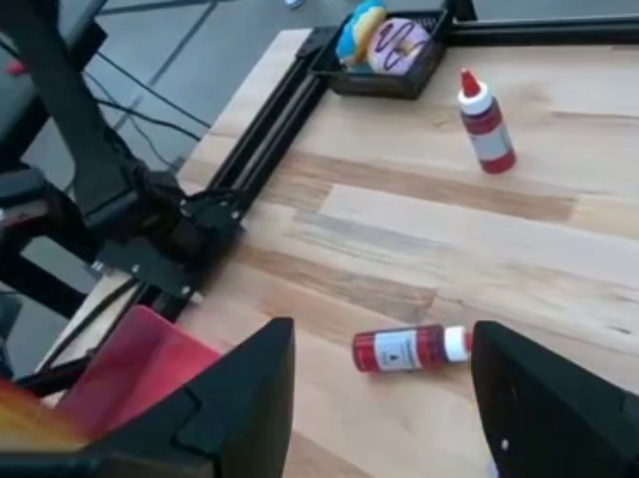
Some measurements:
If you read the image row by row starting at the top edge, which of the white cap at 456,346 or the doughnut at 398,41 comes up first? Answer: the doughnut
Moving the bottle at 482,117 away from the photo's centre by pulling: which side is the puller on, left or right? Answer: right
